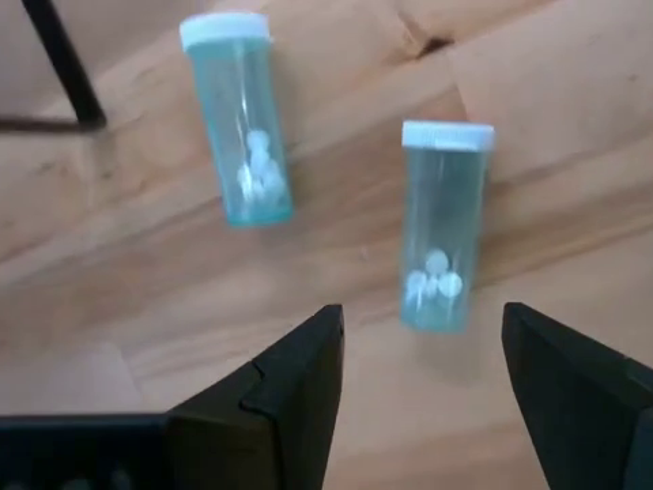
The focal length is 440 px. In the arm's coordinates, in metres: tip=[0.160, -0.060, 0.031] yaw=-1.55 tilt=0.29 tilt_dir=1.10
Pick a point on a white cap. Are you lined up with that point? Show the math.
White cap: at (431, 135)
Where the gripper would land: (451, 276)
Error right in the image ≈ -0.006 m
Error up in the image ≈ 0.044 m
Image right, in the arm's axes = (cos(yaw), sin(yaw)) = (cos(-1.55), sin(-1.55)) = (0.021, -1.000)
Image up, in the arm's axes = (-sin(yaw), cos(yaw)) = (1.000, 0.021)
Move = error right × image right + error up × image up = -0.006 × (0.021, -1.000) + 0.044 × (1.000, 0.021) = (0.044, 0.007) m
New position = tip + move = (0.160, -0.060) + (0.044, 0.007) = (0.204, -0.053) m
Length of the move = √(0.044² + 0.007²) = 0.045 m
Lined up (within 0.02 m)? 0.045 ≥ 0.02, so no
